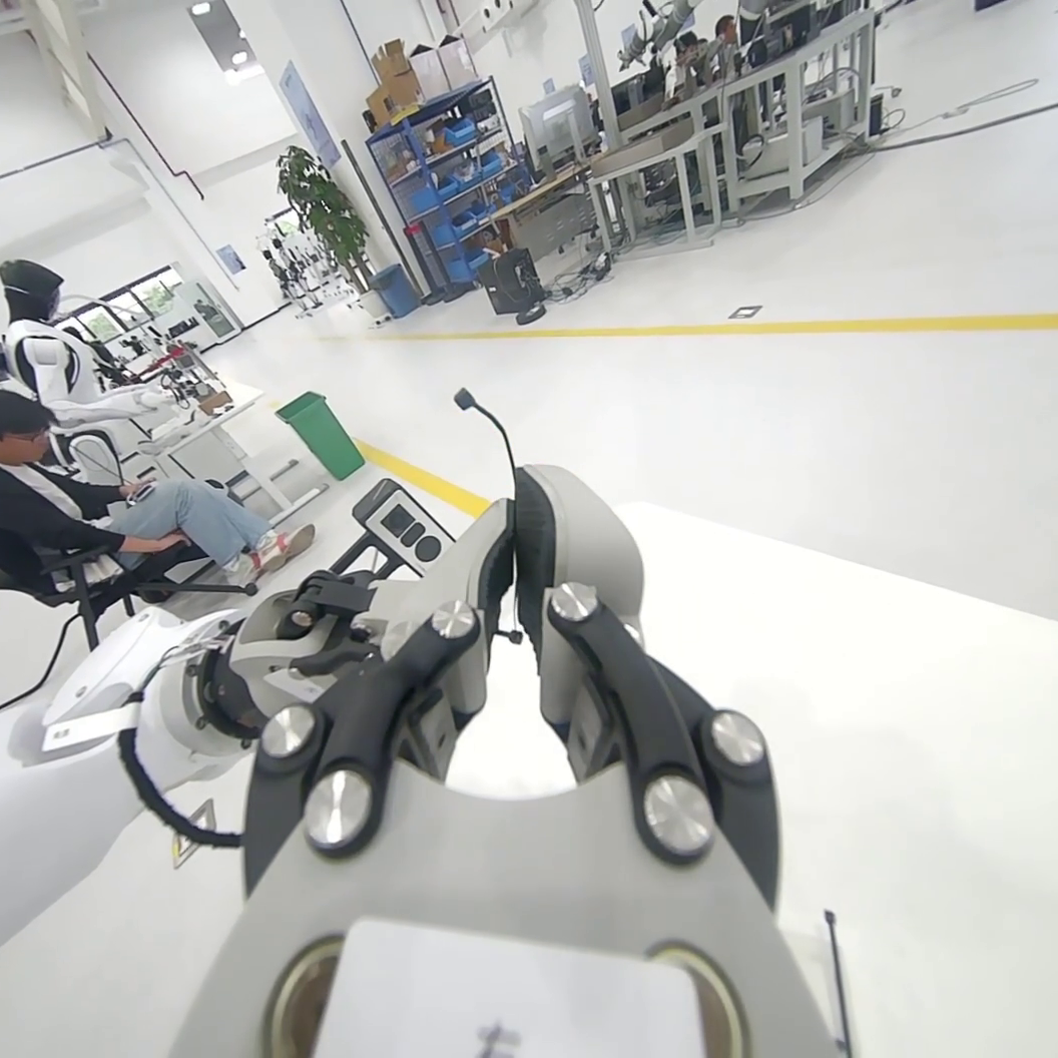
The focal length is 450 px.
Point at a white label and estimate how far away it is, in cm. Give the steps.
Position in the image: (414, 990)
Edges: (333, 988), (693, 988)
Size in pixels = 693 - 333 = 360 px
Physical size: about 3.4 cm
Distance = focal length * physical size / size in pixels = 450 * 3.4 / 360 = 4.2 cm
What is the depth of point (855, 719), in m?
0.33
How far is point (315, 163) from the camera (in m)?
4.60
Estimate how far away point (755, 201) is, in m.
3.36
